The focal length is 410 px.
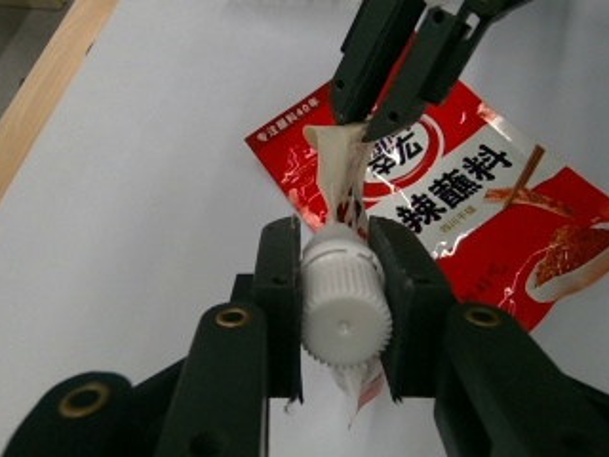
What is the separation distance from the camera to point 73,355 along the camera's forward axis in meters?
0.295

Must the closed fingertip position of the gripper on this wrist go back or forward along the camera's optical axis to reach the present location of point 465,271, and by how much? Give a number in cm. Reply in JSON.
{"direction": "forward", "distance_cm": 13.6}

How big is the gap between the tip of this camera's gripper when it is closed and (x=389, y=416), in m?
0.171

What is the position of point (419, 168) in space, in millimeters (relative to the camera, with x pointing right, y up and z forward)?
(81, 42, 294)

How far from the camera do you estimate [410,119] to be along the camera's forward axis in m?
0.129

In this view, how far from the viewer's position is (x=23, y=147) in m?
0.406

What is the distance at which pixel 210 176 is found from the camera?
32.8 centimetres

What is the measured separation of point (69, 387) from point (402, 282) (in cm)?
6.0

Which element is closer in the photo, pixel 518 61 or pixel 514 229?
pixel 514 229

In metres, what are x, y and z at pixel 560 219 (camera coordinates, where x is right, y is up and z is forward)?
(0.154, 0.005, 0.252)

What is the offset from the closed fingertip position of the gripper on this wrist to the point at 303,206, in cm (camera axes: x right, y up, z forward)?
(-0.7, 2.3, 18.7)

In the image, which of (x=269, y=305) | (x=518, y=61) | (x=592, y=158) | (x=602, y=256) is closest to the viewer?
(x=269, y=305)

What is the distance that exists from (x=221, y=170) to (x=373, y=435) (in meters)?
0.216

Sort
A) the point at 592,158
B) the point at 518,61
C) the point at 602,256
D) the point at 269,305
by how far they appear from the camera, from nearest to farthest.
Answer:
1. the point at 269,305
2. the point at 602,256
3. the point at 592,158
4. the point at 518,61

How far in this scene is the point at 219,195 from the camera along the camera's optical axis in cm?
32.0

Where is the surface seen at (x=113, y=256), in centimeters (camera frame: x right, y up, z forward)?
(-15.0, -2.2, 31.8)

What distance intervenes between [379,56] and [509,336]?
0.324 ft

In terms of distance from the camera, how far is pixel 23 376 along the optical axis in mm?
296

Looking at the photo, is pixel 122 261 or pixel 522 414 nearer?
pixel 522 414

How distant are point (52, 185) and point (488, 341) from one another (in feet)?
1.270

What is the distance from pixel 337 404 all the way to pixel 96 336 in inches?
7.12

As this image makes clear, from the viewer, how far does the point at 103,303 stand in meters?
0.305

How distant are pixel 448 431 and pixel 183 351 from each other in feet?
0.792

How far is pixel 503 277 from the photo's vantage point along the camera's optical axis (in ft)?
0.801

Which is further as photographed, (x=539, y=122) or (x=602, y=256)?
(x=539, y=122)

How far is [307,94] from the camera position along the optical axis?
34.0 cm

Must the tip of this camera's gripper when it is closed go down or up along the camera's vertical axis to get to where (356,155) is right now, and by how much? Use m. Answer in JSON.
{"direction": "up", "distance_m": 0.031}
